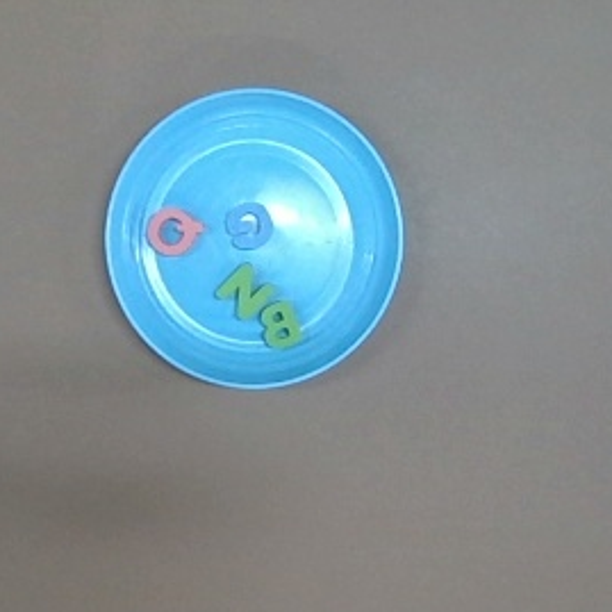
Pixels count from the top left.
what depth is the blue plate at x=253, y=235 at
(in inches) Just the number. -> 23.7
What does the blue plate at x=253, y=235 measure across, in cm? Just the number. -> 19.7
